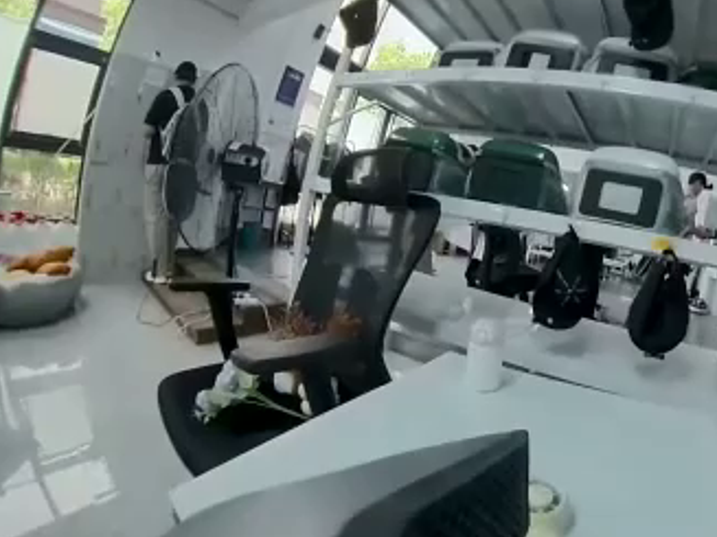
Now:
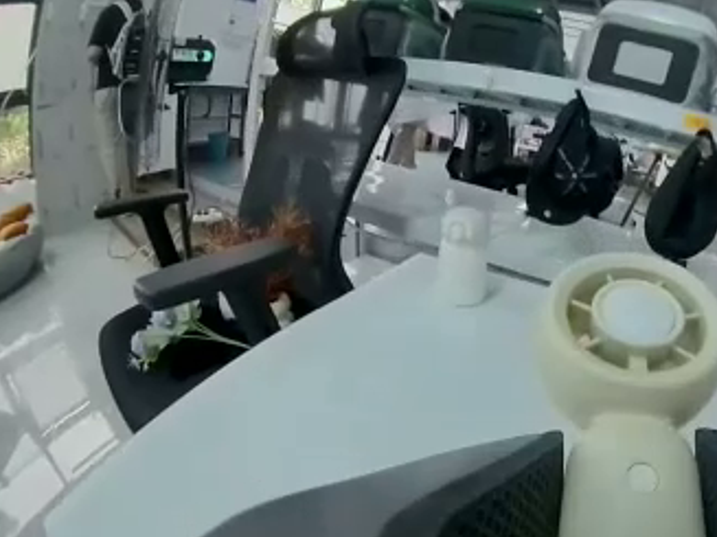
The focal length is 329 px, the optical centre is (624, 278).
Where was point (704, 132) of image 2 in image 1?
[668, 251]
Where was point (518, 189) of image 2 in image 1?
[528, 296]
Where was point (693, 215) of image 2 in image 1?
[664, 320]
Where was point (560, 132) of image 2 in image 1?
[557, 257]
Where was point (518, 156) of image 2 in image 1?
[528, 263]
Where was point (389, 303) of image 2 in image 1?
[422, 390]
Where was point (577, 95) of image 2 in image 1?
[570, 229]
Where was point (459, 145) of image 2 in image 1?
[477, 257]
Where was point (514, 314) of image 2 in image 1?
[524, 400]
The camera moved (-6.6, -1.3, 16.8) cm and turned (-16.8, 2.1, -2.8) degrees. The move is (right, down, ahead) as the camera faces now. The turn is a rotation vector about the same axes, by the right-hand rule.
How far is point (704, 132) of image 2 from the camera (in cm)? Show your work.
Match in image 1: (668, 251)
Lens distortion: too large to triangulate
Depth by eye ≈ 61.5 cm
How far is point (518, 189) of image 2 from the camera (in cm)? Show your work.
Match in image 1: (528, 296)
Lens distortion: small
With the camera's turn undone = (528, 296) rotated by (16.8, -2.1, 2.8) degrees = (513, 192)
Parallax in x = 513 − 518 = -5 px, too small to triangulate
Depth by eye ≈ 169.3 cm
